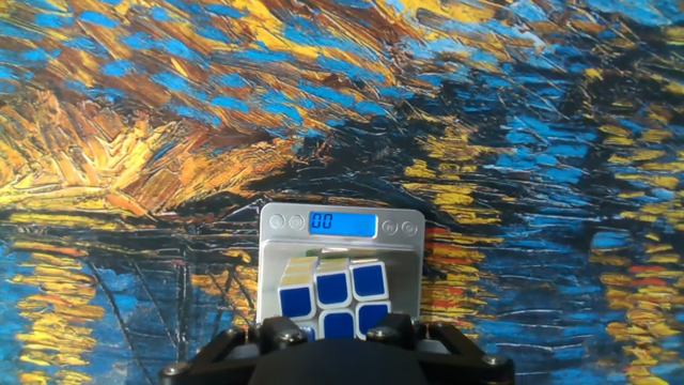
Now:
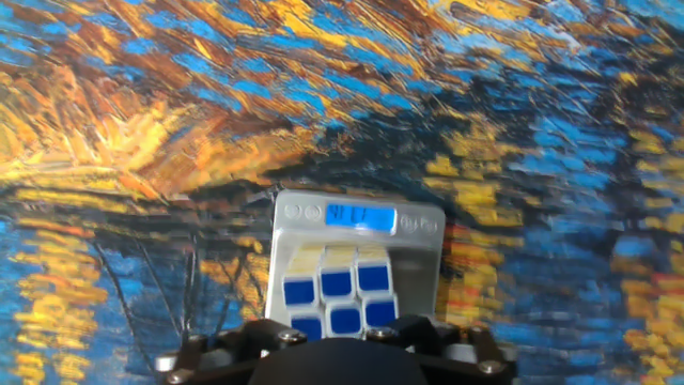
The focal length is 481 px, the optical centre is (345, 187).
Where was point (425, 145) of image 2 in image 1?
[401, 150]
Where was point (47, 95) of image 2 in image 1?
[33, 121]
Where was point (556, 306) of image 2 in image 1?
[538, 302]
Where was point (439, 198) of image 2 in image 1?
[418, 199]
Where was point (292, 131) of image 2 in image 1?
[271, 142]
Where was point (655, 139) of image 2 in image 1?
[623, 131]
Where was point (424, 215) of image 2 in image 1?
[404, 218]
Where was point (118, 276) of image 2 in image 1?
[112, 293]
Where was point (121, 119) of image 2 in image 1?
[105, 140]
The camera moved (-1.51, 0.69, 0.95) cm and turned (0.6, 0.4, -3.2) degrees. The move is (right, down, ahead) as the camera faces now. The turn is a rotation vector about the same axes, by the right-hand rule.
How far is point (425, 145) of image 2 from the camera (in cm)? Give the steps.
Same point in image 1: (401, 150)
Lens distortion: small
Without the rotation = (401, 150) rotated by (-0.6, -0.4, 3.2) degrees = (399, 158)
Disparity in x = 399 − 425 = -26 px
Pixels from centre = 399 − 345 = 54 px
Depth = (focal length × move right − pixels from centre × move ahead) / disparity = (481 × (-1.51) − 54 × 0.95) / (-26) = (-726.31 − 51.3) / (-26) = -777.61 / (-26) = 29.9 cm
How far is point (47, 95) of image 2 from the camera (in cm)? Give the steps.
Same point in image 1: (33, 121)
Lens distortion: small
Without the rotation = (33, 121) rotated by (-0.6, -0.4, 3.2) degrees = (33, 108)
Disparity in x = 33 − 47 = -14 px
Pixels from centre = 33 − 345 = -312 px
Depth = (focal length × move right − pixels from centre × move ahead) / disparity = (481 × (-1.51) − (-312) × 0.95) / (-14) = (-726.31 − (-296.4)) / (-14) = -429.91 / (-14) = 30.7 cm
